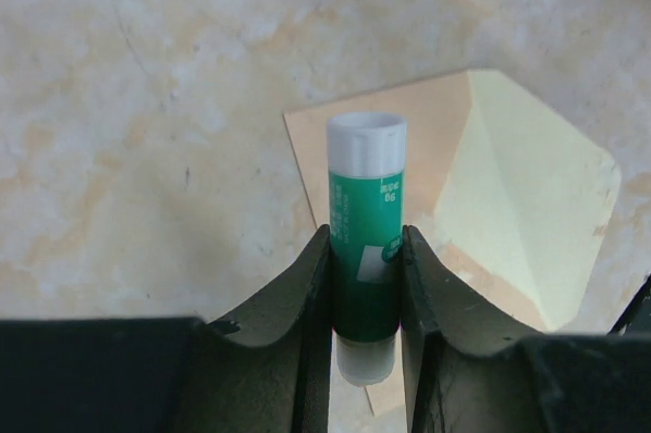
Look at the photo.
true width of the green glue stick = 1.7 cm
